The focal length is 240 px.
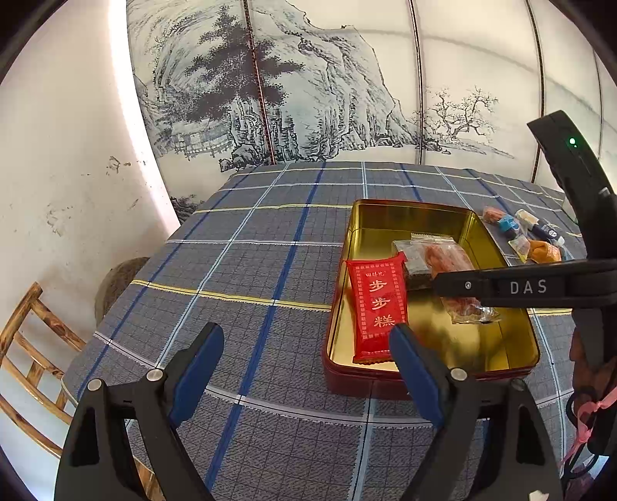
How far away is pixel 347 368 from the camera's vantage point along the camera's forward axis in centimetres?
13.8

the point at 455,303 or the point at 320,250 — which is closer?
the point at 455,303

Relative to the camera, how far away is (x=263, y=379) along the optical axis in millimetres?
186

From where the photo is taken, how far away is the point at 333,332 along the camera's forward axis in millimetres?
174

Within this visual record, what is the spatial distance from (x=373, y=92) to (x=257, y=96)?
0.362 metres

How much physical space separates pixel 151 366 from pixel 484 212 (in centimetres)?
53.7

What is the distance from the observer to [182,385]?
0.215 feet

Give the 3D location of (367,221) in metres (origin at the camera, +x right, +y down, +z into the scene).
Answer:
(0.086, -0.059, 0.328)

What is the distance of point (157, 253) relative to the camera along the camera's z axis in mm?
365

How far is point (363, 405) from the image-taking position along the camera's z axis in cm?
15.8

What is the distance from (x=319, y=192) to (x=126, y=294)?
401 mm

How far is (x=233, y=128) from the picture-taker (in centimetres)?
67.9

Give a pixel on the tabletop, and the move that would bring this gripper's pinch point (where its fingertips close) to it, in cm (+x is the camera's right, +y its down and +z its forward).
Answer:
(270,251), offset (-5.0, -5.0, 19.7)

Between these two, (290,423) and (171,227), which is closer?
(290,423)

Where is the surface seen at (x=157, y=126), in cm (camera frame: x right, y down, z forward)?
(-57.3, -51.9, 66.4)

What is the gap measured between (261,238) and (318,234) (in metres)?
0.087

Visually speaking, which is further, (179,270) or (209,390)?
(179,270)

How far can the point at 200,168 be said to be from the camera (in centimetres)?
78.7
